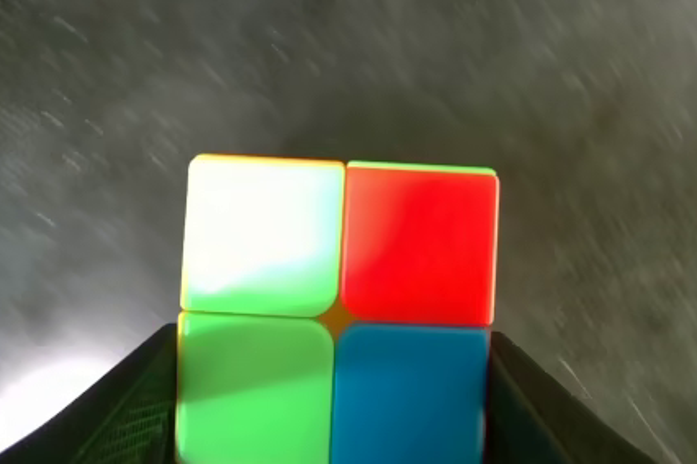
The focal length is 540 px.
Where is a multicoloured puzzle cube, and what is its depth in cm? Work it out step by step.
Pixel: (341, 250)
Edge pixels: (184, 308), (491, 321)
Apparent span = sqrt((491 - 184)^2 + (321 - 308)^2) = 307 px
Real span ≈ 4.8 cm
Depth = focal length * real span / apparent span = 540 * 4.8 / 307 = 8.4 cm
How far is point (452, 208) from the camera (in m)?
0.09
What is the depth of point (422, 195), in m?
0.09
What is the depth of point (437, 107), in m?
0.17
